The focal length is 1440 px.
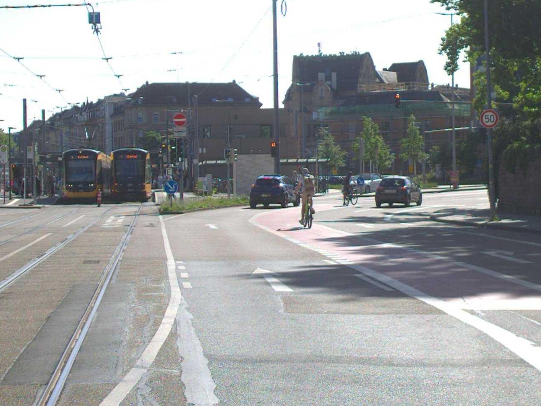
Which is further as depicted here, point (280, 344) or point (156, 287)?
point (156, 287)

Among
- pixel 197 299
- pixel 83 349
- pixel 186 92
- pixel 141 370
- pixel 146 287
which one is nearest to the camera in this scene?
pixel 141 370

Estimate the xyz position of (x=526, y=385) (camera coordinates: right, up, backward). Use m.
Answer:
(1.88, -1.34, -10.64)

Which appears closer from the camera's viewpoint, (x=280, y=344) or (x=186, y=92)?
(x=280, y=344)

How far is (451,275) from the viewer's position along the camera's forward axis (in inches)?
851

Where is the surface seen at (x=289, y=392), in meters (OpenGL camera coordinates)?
(0.13, -1.33, -10.16)

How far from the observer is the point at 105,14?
37.7 m

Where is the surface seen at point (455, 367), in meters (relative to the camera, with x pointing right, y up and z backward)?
(1.52, -1.33, -11.79)

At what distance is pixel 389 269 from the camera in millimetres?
22867

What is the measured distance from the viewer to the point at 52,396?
1007 centimetres

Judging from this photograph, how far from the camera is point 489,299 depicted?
17.9m

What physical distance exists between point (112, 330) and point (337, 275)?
778cm

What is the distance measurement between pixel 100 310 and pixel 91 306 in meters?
0.45

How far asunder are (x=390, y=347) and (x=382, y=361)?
103 centimetres

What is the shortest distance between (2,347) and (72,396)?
3194mm

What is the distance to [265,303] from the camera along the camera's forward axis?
17.2 meters

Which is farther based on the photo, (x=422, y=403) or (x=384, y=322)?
(x=384, y=322)

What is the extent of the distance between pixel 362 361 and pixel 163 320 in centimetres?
366

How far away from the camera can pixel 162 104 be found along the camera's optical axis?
215 ft

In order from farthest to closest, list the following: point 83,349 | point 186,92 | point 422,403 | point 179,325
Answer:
point 186,92
point 179,325
point 83,349
point 422,403

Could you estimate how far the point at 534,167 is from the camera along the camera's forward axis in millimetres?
51786

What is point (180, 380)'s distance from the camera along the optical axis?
1073 cm

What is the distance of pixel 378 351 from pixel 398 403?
264 cm
